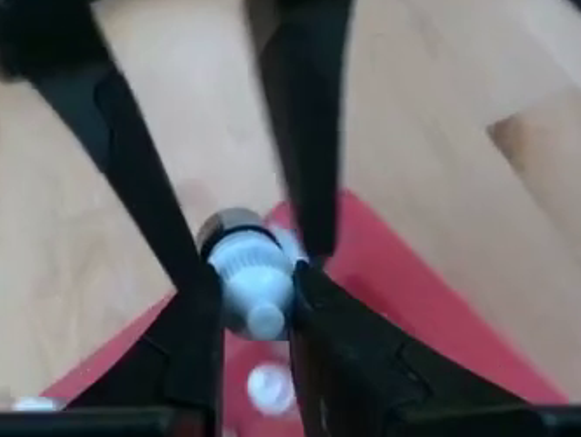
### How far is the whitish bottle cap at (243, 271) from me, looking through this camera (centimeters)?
10.3 cm

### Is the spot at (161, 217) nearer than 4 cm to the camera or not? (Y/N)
N

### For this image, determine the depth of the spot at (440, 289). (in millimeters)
193 mm

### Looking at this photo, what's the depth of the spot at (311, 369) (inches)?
3.5 in

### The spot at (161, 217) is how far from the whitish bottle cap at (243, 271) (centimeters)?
2.0 cm

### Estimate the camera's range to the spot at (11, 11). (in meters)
0.087 m

